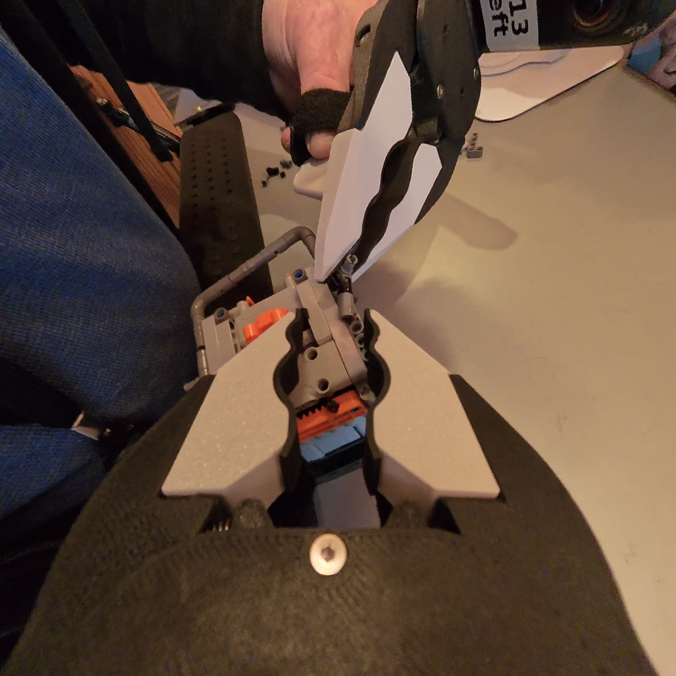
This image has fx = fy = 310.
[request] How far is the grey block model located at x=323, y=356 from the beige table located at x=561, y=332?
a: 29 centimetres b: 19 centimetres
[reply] b: 19 centimetres
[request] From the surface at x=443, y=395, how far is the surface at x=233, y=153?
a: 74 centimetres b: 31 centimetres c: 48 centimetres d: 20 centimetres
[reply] c: 48 centimetres
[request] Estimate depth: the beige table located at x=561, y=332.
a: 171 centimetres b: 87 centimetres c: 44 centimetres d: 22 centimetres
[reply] d: 22 centimetres
